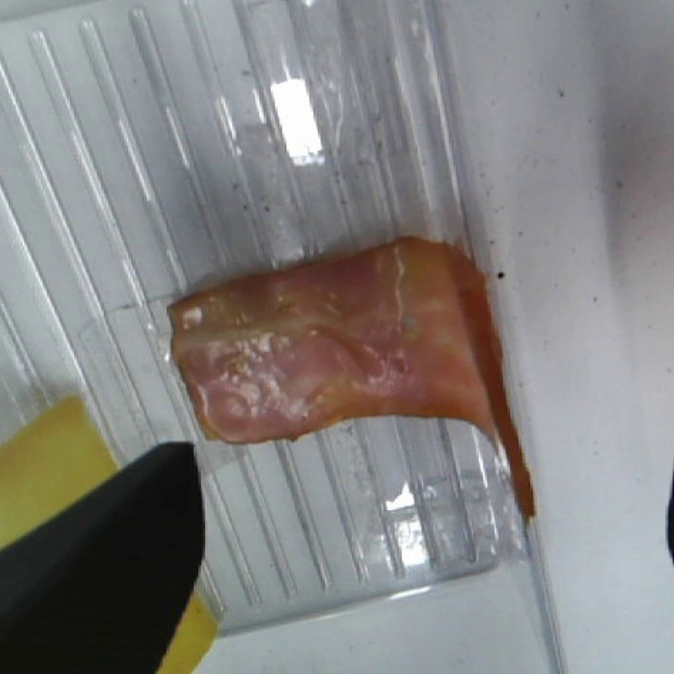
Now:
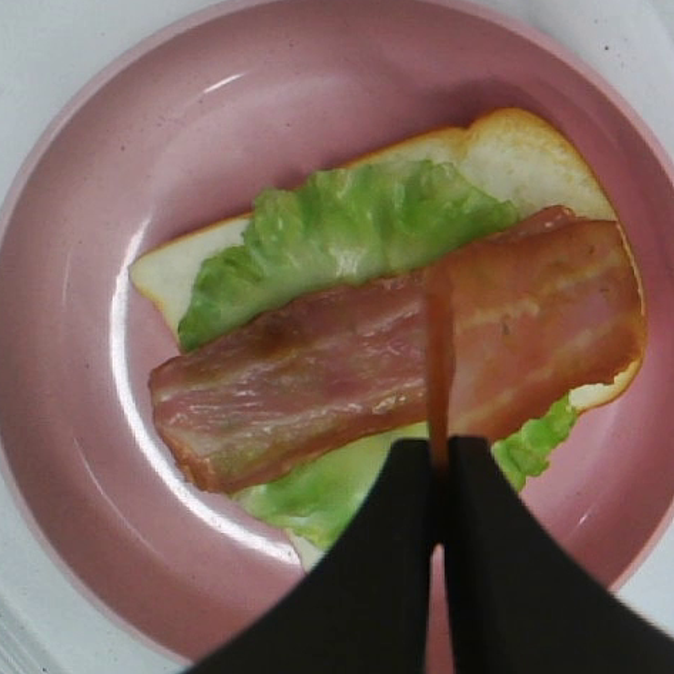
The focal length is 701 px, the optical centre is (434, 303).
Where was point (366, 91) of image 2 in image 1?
out of view
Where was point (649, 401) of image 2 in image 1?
out of view
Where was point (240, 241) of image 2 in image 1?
out of view
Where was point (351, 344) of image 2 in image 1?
out of view
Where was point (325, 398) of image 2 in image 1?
out of view
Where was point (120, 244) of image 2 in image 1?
out of view
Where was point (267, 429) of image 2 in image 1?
out of view
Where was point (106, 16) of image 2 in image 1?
out of view
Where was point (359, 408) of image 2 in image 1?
out of view
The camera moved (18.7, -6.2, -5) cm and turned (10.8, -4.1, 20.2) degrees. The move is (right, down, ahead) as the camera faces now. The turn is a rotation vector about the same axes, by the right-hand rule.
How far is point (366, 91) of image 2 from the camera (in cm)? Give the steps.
In image 1: out of view, so can't triangulate
Depth ~ 21.5 cm
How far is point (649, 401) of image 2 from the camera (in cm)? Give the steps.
In image 1: out of view, so can't triangulate
Depth ~ 22.7 cm
